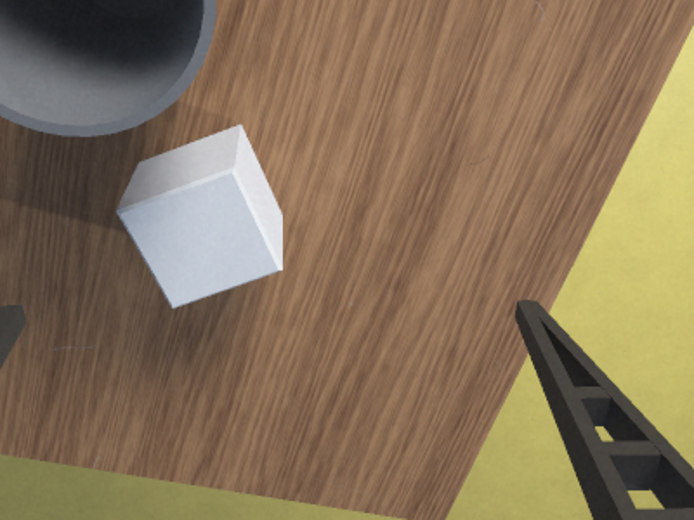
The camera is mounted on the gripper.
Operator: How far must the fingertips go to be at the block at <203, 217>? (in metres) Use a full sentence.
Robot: Right now, the block at <203, 217> is 0.092 m from the gripper tips.
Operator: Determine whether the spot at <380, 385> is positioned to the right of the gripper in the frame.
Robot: yep
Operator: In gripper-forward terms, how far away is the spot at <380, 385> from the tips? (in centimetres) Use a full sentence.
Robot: The remaining forward travel before the fingers are even with the spot at <380, 385> is 12.6 cm.
